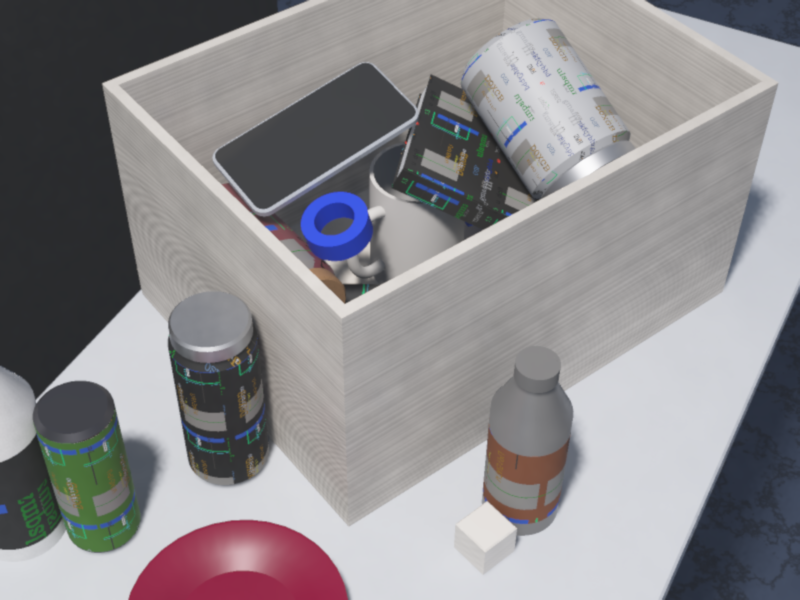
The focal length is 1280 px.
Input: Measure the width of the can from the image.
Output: Roughly 5.1 cm
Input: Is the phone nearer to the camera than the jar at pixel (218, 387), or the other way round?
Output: The jar
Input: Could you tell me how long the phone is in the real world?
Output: Roughly 15.6 cm
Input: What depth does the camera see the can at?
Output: Roughly 83.9 cm
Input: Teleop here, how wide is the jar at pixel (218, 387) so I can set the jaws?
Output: Roughly 6.0 cm
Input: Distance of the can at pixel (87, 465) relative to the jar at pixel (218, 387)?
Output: Roughly 10.0 cm
